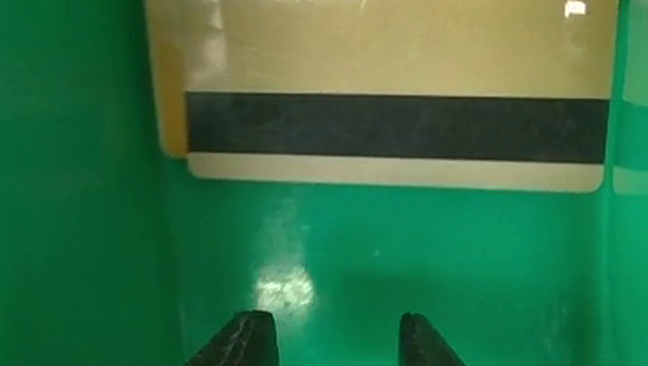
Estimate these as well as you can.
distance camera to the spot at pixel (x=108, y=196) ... 0.15 m
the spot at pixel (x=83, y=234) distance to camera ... 0.14 m
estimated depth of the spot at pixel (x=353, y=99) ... 0.16 m
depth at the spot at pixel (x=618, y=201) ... 0.14 m
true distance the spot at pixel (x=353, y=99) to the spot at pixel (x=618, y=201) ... 0.06 m
